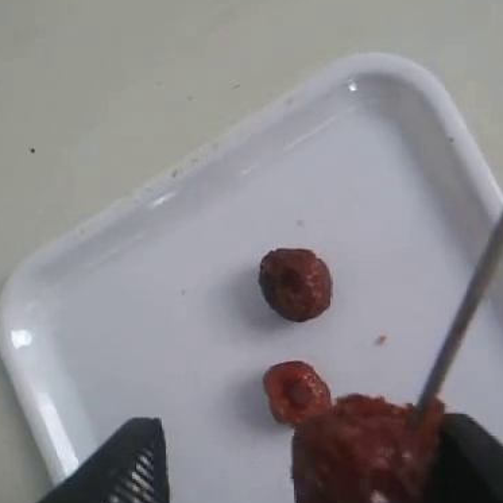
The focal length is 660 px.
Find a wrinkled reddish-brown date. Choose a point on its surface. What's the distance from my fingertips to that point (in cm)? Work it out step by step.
Where the fingertips would meet: pixel (300, 466), depth: about 12.0 cm
Wrinkled reddish-brown date: pixel (362, 464), depth: about 10.5 cm
Ahead = object depth - fingertip depth = 10.5 - 12.0 = -1.5 cm
Right of the fingertips: about 0.9 cm
Down from the fingertips: about -0.5 cm
Total distance = sqrt(ahead^2 + right^2 + down^2) = sqrt((-1.5)^2 + 0.9^2 + (-0.5)^2) = 1.8 cm
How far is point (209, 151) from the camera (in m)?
0.242
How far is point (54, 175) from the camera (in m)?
0.272
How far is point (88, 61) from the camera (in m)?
0.266
